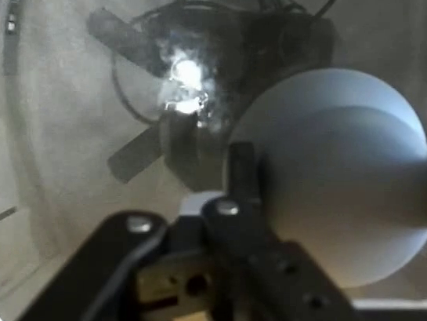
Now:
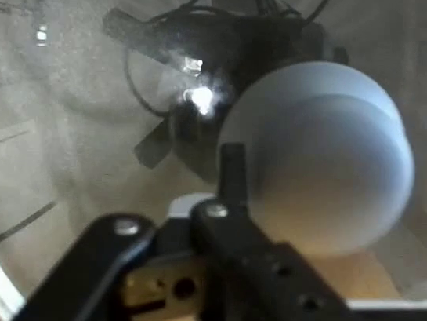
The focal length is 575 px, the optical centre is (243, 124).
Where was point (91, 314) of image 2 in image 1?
on the gripper
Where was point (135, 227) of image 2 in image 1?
on the gripper
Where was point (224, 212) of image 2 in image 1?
on the gripper
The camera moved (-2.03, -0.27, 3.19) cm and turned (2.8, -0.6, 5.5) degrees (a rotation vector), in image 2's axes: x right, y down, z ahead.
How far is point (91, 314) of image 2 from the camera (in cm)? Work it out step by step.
Same point in image 1: it moves with the camera, so can't triangulate
Depth ≈ 9.2 cm
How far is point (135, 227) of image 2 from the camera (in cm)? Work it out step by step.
Same point in image 1: it moves with the camera, so can't triangulate
Depth ≈ 11.5 cm
